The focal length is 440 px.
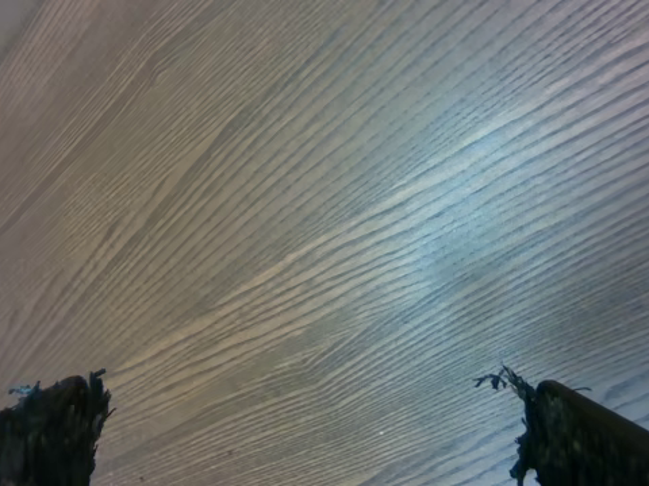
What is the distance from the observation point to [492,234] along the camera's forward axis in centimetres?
27.1

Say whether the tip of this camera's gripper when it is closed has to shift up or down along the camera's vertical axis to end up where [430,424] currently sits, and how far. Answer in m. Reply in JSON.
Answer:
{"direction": "down", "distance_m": 0.086}

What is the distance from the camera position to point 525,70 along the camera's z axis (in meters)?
0.26

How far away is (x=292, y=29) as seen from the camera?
0.32 m

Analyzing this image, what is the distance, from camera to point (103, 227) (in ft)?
1.36

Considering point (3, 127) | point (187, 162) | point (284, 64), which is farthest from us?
point (3, 127)

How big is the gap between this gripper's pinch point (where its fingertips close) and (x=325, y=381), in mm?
236

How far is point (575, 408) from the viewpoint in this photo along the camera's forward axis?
0.08 meters

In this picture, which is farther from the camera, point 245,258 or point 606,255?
point 245,258

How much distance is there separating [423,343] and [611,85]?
18.6 cm

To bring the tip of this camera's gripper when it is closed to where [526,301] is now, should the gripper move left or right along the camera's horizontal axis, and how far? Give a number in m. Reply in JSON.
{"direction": "right", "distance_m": 0.123}

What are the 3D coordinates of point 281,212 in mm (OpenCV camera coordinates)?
(-32, -23, 332)

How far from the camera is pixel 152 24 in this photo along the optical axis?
0.38 metres

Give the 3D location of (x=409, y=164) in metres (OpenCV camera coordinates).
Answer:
(0.056, -0.052, 0.291)

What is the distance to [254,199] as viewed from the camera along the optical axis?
342 mm

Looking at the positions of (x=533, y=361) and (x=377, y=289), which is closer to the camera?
(x=533, y=361)

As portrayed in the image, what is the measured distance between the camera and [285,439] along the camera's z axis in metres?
0.34

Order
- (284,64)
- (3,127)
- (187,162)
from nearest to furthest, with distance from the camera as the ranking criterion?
(284,64), (187,162), (3,127)

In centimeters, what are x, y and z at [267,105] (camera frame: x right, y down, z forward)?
(-4.4, -10.5, 33.5)

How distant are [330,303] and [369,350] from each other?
43 millimetres

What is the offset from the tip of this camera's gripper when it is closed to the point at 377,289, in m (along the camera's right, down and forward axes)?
(0.038, -0.002, 0.207)

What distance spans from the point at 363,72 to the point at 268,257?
151mm

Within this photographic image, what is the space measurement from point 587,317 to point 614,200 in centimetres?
6.8

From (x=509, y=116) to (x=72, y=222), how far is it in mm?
405

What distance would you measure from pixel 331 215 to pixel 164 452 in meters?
0.27

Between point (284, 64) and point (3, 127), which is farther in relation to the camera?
point (3, 127)

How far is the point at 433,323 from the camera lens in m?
0.29
